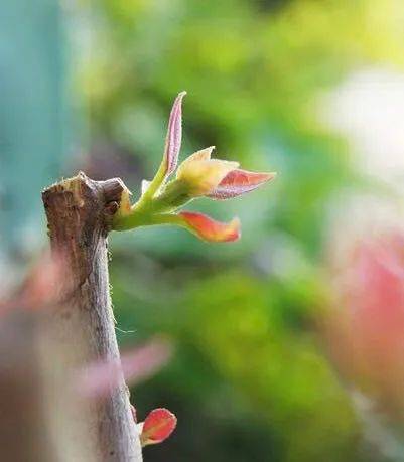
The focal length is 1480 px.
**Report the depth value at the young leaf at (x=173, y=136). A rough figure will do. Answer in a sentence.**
Along the camera's viewing axis, the young leaf at (x=173, y=136) is 25 centimetres out.

